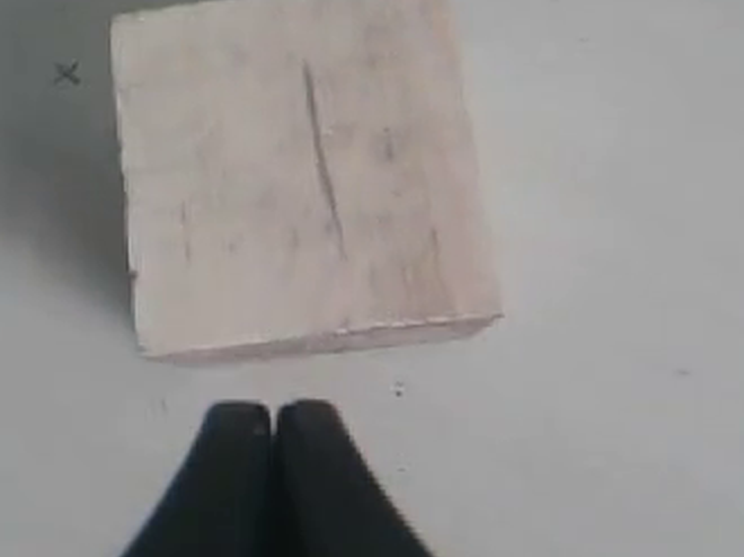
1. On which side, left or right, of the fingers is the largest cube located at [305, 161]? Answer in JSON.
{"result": "right"}
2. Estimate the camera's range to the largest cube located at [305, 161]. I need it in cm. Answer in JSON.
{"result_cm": 24.1}
